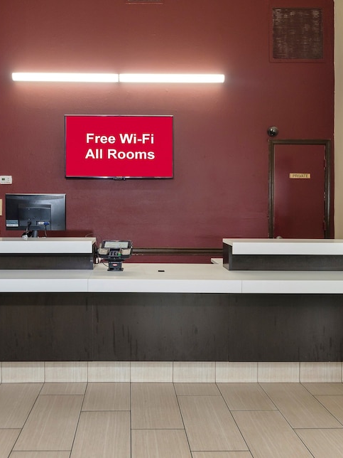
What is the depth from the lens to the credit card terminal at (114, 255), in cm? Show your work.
Opposite edges: (97, 252), (131, 252)
True size across the line of sight ≈ 25.3 cm
Size in the image = 131 - 97 = 34 px
Focal length ≈ 420 px
Distance from the camera = focal length * true size / size in the image = 420 * 25.3 / 34 = 312.5 cm
